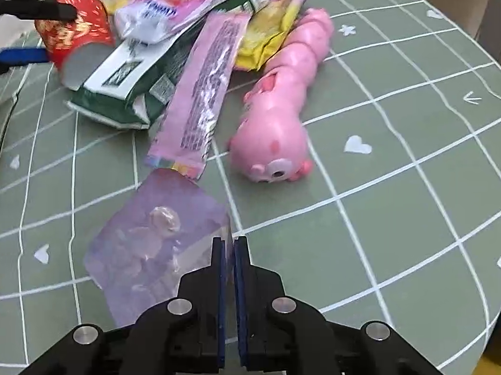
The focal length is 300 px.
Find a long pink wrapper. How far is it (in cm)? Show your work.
Position in the image: (200, 88)
Edge pixels: (177, 82), (224, 97)
Size in pixels = sqrt((224 - 177)^2 + (97 - 82)^2) = 49 px
Physical size ≈ 2.9 cm
Distance from the camera = focal length * physical size / size in pixels = 300 * 2.9 / 49 = 17.8 cm
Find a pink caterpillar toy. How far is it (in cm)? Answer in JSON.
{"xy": [285, 99], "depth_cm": 13.8}
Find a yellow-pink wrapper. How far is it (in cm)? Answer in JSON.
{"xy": [275, 25], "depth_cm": 18.2}
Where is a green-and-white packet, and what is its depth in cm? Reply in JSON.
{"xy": [123, 78], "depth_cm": 17.9}
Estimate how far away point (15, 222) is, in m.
0.183
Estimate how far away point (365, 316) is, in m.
0.111
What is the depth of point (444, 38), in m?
0.180
